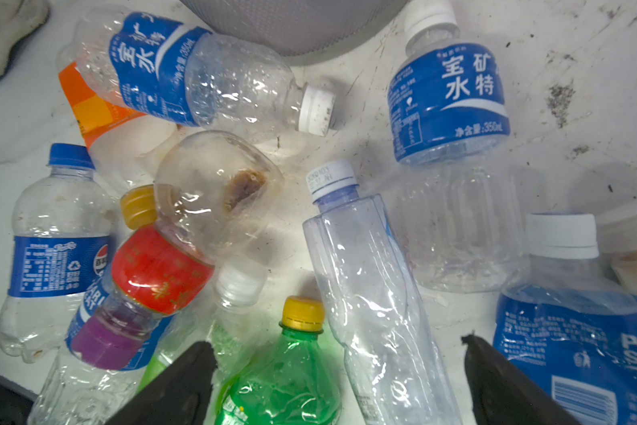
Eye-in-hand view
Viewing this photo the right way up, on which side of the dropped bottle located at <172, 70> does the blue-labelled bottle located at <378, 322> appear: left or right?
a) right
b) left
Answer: a
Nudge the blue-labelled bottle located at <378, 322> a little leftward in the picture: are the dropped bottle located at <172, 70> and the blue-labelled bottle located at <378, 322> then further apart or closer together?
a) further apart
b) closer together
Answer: b
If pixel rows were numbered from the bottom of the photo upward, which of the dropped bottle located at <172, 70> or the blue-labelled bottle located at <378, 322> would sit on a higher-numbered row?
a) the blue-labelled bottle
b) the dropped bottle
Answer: b
